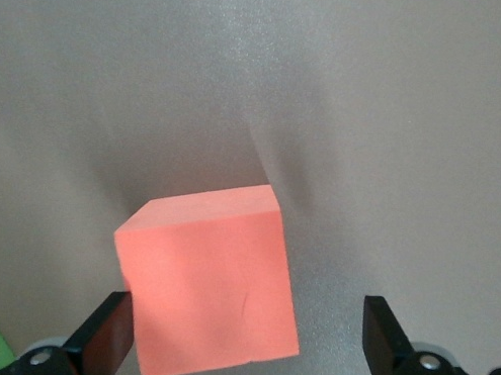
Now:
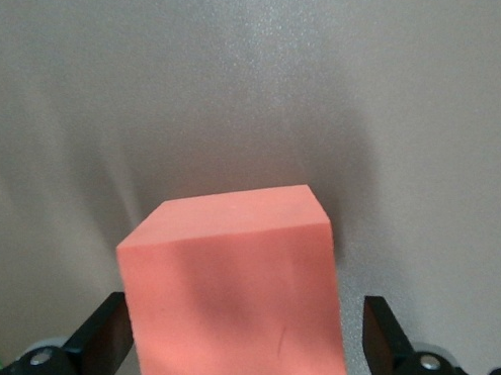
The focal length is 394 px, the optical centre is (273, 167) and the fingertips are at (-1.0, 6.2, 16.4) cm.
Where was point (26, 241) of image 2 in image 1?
[31, 234]
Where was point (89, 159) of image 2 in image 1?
[87, 164]
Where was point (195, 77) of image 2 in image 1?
[177, 95]
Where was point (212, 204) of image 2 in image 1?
[191, 201]
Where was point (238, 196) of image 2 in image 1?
[213, 194]
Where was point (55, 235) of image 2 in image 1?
[56, 229]
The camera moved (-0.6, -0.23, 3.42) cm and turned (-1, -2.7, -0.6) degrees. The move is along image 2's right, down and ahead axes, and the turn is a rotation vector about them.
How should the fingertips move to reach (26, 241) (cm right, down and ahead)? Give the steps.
Match in image 1: (31, 234)
Lens distortion: small
Corrected for the turn = (31, 234) rotated by (1, 2.7, 0.6) degrees = (56, 223)
Shift in x = 56 - 26 = 30 px
Pixels from centre = 56 - 273 = -217 px
Depth = (focal length * move right - pixels from centre * move ahead) / shift = (394 * (-0.6) - (-217) * 3.42) / 30 = (-236.4 - (-742.14)) / 30 = 505.74 / 30 = 16.9 cm
Right of the camera = (x - centre x) * depth / focal length = (26 - 273) * 16.9 / 394 = -10.6 cm
Down from the camera = (y - centre y) * depth / focal length = (241 - 167) * 16.9 / 394 = 3.2 cm
From the fingertips = (right, down, depth) - fingertips = (-10.6, 3.2, 16.9) - (-1.0, 6.2, 16.4) = (-9.6, -3.0, 0.5) cm
Between the fingers? no
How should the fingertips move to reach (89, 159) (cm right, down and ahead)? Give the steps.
Match in image 1: (87, 164)
Lens distortion: small
Corrected for the turn = (87, 164) rotated by (1, 2.7, 0.6) degrees = (109, 155)
Shift in x = 109 - 89 = 20 px
Pixels from centre = 109 - 273 = -164 px
Depth = (focal length * move right - pixels from centre * move ahead) / shift = (394 * (-0.6) - (-164) * 3.42) / 20 = (-236.4 - (-560.88)) / 20 = 324.48 / 20 = 16.2 cm
Right of the camera = (x - centre x) * depth / focal length = (89 - 273) * 16.2 / 394 = -7.6 cm
Down from the camera = (y - centre y) * depth / focal length = (159 - 167) * 16.2 / 394 = -0.3 cm
From the fingertips = (right, down, depth) - fingertips = (-7.6, -0.3, 16.2) - (-1.0, 6.2, 16.4) = (-6.6, -6.5, -0.2) cm
Between the fingers? no
